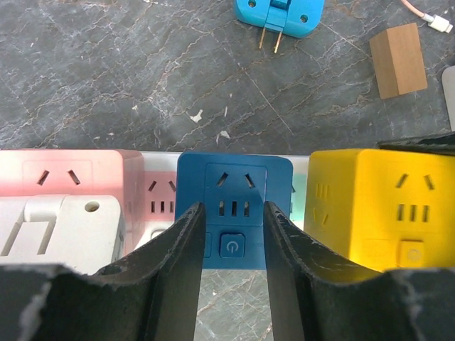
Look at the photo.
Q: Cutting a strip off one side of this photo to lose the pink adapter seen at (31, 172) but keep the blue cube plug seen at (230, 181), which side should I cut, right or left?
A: left
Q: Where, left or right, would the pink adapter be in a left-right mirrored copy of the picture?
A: right
